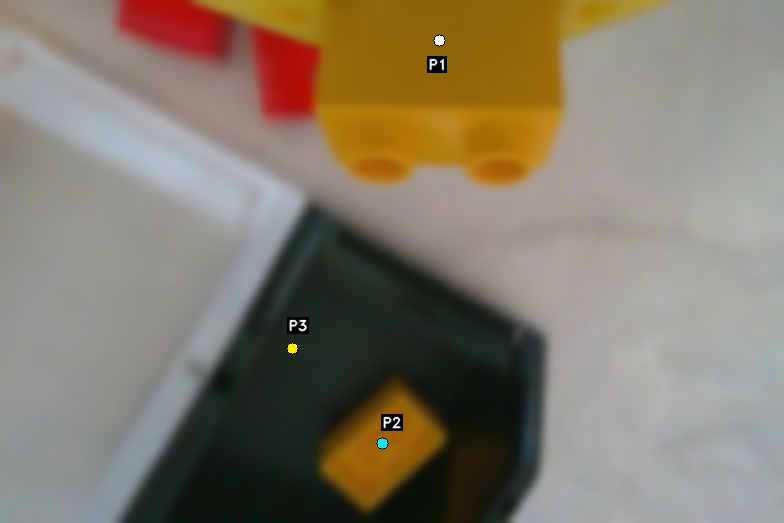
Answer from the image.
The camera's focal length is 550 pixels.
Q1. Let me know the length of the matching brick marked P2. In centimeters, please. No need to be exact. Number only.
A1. 5

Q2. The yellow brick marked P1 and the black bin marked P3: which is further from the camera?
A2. black bin

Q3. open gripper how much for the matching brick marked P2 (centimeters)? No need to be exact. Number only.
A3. 4

